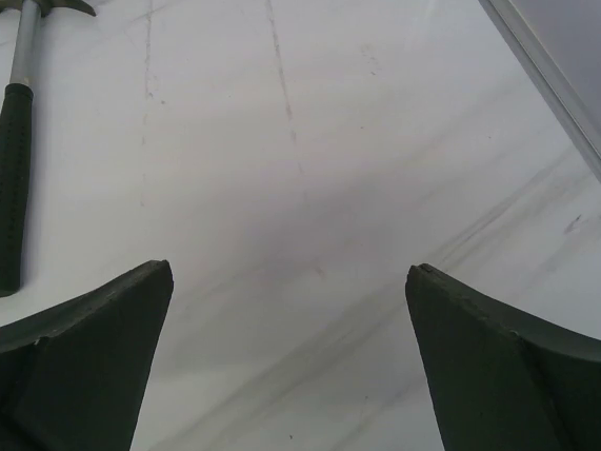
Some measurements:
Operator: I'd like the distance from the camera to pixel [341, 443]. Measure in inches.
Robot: Around 6.9 inches
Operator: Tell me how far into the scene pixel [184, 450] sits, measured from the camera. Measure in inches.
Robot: Around 6.8 inches
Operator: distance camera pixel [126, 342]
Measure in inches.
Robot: Around 4.3 inches
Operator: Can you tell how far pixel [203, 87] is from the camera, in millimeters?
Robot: Around 273 millimeters
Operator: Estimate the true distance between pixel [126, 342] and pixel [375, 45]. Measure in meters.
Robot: Around 0.269 meters
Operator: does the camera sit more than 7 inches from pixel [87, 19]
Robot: Yes
